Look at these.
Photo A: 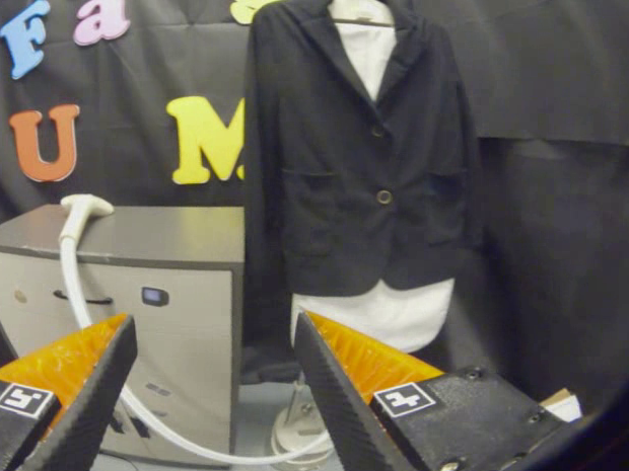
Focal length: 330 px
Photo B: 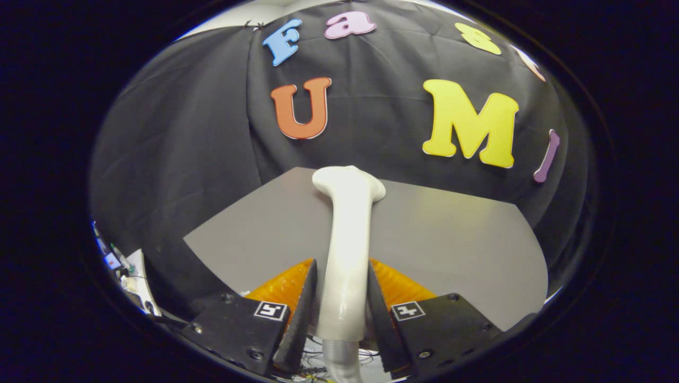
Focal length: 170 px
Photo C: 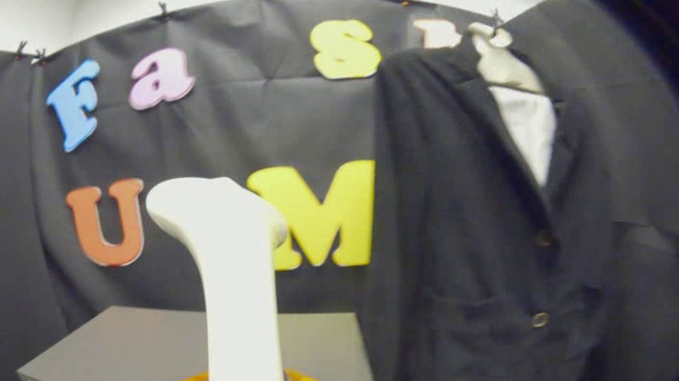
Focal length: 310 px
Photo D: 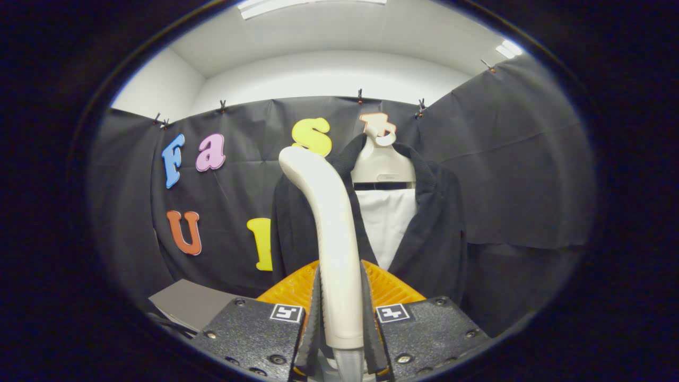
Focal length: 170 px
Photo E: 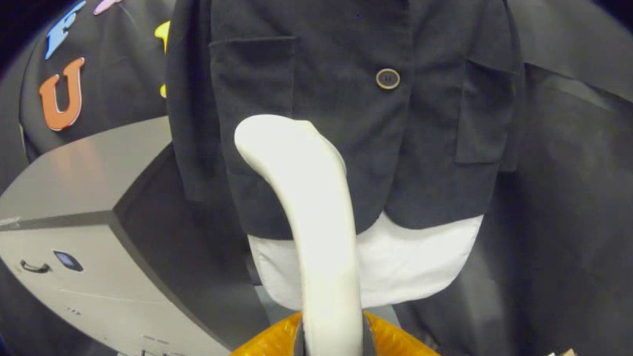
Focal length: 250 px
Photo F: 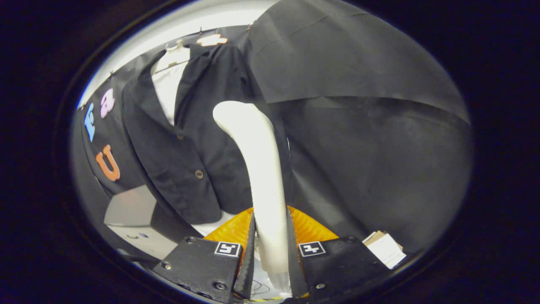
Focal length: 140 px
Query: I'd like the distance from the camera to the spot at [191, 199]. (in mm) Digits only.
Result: 328
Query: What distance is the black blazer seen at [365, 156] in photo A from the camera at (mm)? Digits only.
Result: 526
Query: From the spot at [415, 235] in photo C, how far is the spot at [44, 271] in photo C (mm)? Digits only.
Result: 1089
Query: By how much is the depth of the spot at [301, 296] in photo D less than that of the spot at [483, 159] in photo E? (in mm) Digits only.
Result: 182
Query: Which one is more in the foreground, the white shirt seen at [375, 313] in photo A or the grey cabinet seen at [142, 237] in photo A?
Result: grey cabinet
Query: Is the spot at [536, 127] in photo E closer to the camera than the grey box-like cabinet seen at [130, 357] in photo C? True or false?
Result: False.
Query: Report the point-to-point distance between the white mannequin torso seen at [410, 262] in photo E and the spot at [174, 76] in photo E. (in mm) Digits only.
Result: 415
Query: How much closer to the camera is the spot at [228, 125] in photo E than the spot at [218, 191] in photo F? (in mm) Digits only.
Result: 122
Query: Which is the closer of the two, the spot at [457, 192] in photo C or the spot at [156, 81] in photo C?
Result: spot at [457, 192] in photo C
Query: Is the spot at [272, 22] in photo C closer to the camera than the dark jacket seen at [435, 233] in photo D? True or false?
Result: False.
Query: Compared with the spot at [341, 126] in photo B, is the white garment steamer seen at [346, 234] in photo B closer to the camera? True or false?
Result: True.
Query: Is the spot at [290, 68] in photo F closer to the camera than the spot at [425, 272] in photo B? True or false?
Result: False.
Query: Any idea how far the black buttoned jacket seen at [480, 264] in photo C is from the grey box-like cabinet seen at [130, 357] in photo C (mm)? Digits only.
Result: 507
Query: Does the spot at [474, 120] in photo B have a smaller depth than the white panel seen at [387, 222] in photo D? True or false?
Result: False.
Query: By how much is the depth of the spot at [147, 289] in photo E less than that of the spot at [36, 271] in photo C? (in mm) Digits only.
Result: 384
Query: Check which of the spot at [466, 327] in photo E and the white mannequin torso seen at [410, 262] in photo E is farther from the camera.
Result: spot at [466, 327] in photo E
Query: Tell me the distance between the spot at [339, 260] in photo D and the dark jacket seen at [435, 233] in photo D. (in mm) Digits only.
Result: 251
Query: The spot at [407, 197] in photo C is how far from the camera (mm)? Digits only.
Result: 386
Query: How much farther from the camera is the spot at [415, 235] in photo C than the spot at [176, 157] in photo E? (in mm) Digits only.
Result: 100
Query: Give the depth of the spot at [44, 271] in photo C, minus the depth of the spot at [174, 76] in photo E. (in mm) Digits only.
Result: 404
